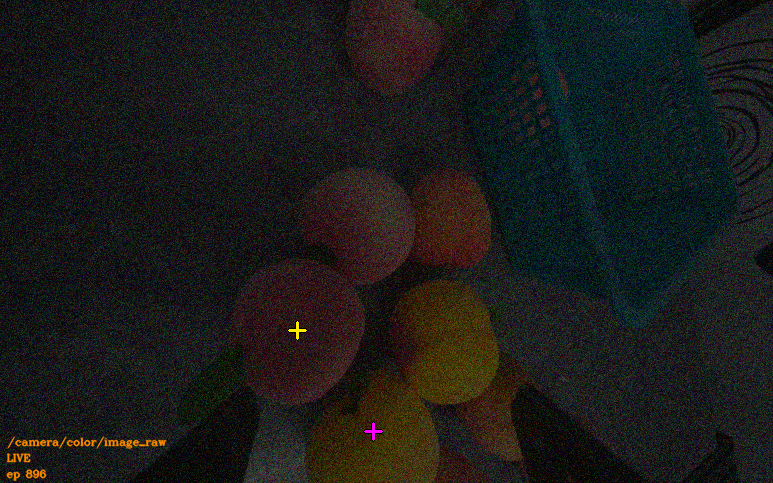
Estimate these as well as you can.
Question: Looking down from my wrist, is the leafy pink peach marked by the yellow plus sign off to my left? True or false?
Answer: True

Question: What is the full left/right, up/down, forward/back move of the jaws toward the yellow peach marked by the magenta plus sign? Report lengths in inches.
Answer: left: 0, down: 2, forward: 1

